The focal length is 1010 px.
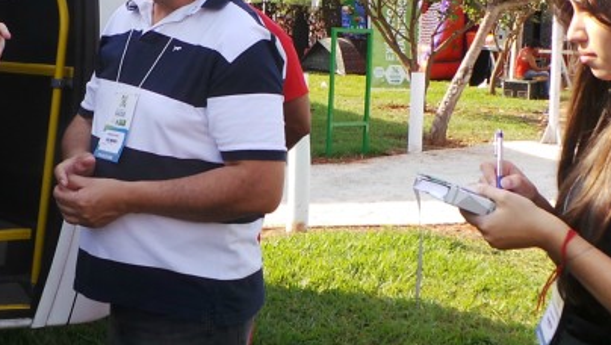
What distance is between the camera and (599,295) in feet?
5.60

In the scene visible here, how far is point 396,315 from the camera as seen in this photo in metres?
5.20

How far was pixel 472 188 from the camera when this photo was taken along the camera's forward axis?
1.84 metres

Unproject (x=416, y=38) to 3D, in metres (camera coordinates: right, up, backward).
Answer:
(1.31, 1.59, -11.99)

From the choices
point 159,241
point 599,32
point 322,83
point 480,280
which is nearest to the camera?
point 599,32

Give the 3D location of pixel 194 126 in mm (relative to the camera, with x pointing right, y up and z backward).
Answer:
(-235, 97, -2108)

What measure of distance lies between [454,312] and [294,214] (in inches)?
75.3

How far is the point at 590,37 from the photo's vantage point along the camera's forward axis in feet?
6.02

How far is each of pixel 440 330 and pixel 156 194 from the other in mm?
3133

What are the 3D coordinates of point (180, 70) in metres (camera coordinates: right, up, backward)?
(-0.26, 0.21, -2.09)

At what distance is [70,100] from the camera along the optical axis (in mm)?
3379

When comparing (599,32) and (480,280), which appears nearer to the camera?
(599,32)

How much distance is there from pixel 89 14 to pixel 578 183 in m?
1.89

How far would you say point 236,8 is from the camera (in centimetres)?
219

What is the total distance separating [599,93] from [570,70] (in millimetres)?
136

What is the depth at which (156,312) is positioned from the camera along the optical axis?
215 centimetres

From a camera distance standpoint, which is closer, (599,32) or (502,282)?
(599,32)

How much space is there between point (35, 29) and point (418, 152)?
7326 millimetres

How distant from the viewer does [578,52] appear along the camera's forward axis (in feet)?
6.28

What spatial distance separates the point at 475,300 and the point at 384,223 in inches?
79.4

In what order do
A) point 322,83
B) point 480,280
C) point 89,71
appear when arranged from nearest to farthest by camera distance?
point 89,71 → point 480,280 → point 322,83

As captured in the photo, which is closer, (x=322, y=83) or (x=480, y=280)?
(x=480, y=280)

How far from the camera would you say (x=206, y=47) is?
209 centimetres
